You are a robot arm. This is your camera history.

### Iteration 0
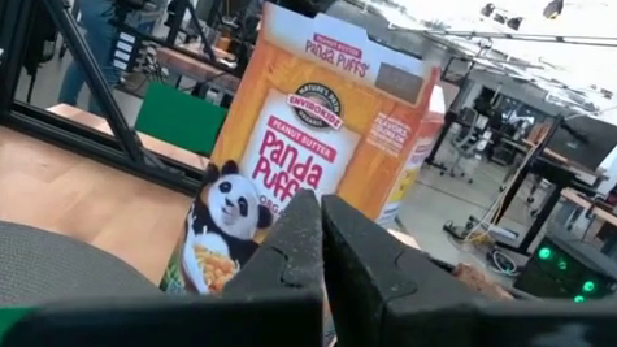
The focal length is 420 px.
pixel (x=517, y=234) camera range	3.73 m.
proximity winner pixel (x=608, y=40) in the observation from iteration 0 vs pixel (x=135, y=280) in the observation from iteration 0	Pixel (x=135, y=280) in the observation from iteration 0.

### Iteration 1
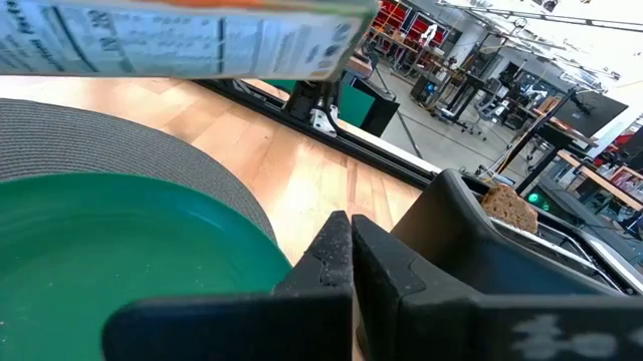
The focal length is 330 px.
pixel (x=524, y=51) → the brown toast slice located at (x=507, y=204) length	5.18 m.

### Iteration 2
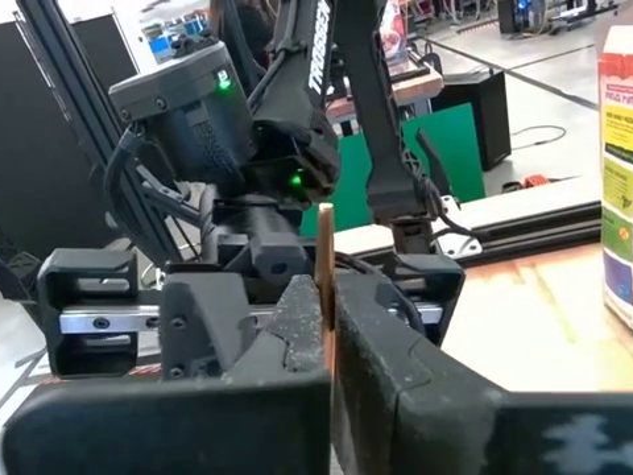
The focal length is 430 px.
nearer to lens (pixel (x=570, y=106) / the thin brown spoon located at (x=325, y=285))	The thin brown spoon located at (x=325, y=285).
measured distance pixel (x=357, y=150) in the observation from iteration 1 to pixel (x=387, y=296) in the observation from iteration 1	0.58 m.
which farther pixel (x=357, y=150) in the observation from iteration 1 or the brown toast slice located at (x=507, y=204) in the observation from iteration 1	Pixel (x=357, y=150) in the observation from iteration 1.
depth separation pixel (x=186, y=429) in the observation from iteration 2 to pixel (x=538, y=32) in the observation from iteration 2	4.77 m.
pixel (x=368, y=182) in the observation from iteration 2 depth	0.56 m.
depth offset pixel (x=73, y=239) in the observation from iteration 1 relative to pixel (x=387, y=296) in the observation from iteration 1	0.17 m.
